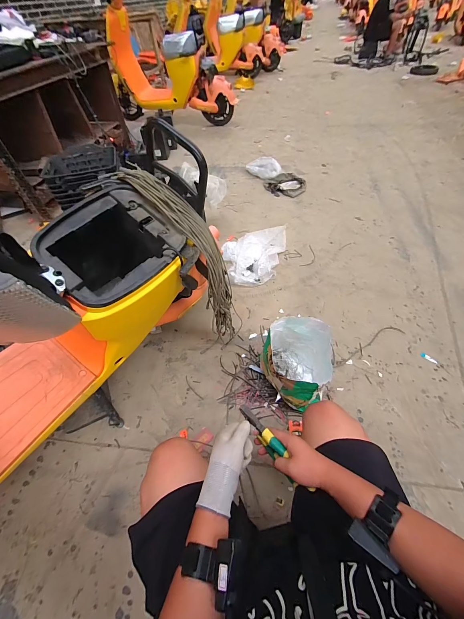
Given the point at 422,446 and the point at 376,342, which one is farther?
the point at 376,342

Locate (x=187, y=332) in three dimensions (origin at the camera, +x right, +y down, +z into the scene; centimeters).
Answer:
(-19.5, 10.2, 110.5)

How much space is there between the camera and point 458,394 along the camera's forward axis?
885 millimetres

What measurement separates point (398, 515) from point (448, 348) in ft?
2.898

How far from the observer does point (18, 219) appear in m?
1.718

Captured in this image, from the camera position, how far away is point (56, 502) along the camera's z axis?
74.2 centimetres

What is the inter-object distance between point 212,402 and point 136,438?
278mm

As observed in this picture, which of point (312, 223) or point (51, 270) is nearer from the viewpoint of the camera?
point (51, 270)

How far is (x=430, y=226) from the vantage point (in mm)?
1443

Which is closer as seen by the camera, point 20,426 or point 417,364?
point 20,426

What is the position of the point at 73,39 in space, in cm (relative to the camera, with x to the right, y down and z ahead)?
(-105.2, -179.6, 168.5)

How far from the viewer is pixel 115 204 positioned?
62.4cm

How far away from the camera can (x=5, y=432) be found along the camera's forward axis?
63.7 cm

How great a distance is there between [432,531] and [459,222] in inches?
65.59

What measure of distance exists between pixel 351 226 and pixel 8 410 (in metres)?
1.722

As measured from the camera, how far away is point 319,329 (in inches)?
31.96

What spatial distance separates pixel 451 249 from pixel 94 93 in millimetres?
2580

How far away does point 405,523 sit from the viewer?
37.6 cm

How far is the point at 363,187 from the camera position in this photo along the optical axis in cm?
175.8

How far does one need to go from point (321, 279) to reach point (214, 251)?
773mm

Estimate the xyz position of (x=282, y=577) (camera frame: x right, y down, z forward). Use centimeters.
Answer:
(7.5, 39.6, 37.5)

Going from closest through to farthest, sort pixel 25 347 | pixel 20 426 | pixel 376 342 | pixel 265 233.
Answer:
pixel 20 426 → pixel 25 347 → pixel 376 342 → pixel 265 233

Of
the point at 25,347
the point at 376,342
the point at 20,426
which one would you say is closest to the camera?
the point at 20,426
